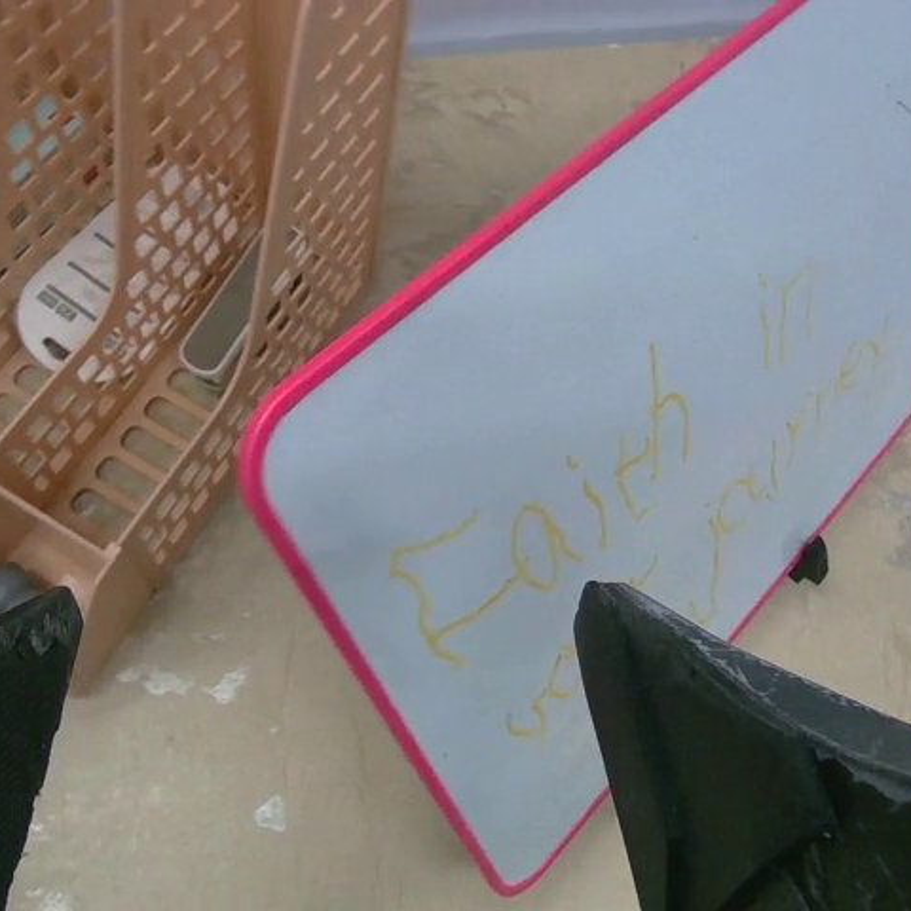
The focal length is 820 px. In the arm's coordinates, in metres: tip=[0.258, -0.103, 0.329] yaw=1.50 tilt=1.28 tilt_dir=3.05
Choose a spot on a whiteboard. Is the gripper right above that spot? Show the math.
Whiteboard: pixel (612, 409)
Where the gripper would land: (318, 764)
Offset right in the image ~ 0.106 m
Offset up in the image ~ 0.113 m
Image right, in the arm's axes = (cos(yaw), sin(yaw)) = (cos(1.50), sin(1.50)) = (0.071, 0.997)
Image up, in the arm's axes = (-sin(yaw), cos(yaw)) = (-0.997, 0.071)
Move = offset right * image right + offset up * image up = 0.106 * (0.071, 0.997) + 0.113 * (-0.997, 0.071) = (-0.105, 0.114) m
Target = tip + move = (0.258, -0.103) + (-0.105, 0.114) = (0.153, 0.011) m
Length of the move = sqrt((-0.105)**2 + 0.114**2) = 0.155 m
Lined up (within 0.02 m)? 0.155 >= 0.02, so no
